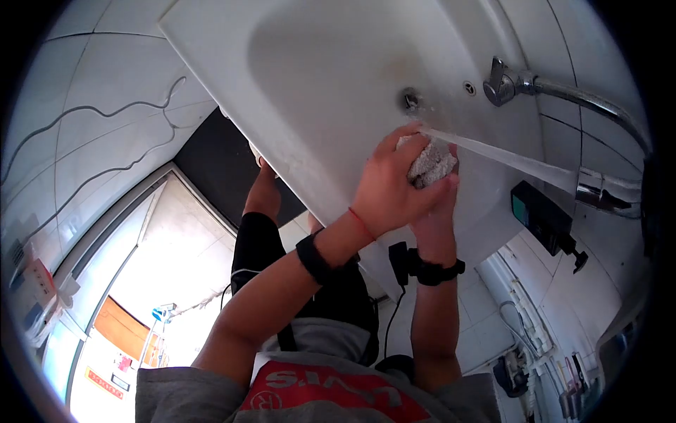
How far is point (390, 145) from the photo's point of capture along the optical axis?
0.233 meters

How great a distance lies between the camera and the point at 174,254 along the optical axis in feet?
4.752

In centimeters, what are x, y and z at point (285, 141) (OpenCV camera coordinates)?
(-6.2, -9.3, 28.6)

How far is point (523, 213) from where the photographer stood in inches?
12.57

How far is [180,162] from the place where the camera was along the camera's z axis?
102.9 centimetres

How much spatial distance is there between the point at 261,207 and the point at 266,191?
0.119 metres

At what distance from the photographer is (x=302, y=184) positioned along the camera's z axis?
316mm

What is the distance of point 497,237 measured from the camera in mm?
422

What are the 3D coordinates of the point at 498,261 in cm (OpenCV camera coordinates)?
(83.1, 26.3, 80.3)

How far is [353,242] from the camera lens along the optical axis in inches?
9.60

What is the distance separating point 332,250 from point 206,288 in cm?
195.0

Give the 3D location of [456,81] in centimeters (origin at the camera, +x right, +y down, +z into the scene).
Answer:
(22.4, -22.5, 28.4)

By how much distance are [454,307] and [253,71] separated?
45.3cm

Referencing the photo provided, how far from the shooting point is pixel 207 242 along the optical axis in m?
1.354

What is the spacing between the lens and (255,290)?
245mm
